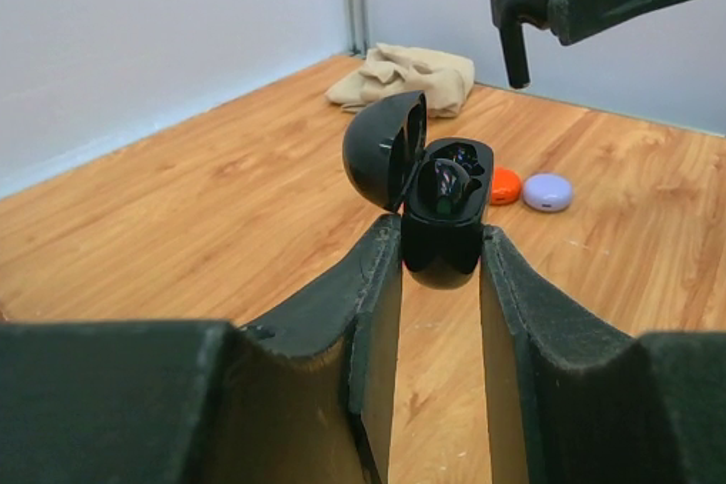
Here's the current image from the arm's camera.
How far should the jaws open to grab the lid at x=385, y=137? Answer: Around 2.0 cm across.
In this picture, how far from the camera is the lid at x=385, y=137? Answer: 13.5 cm, roughly.
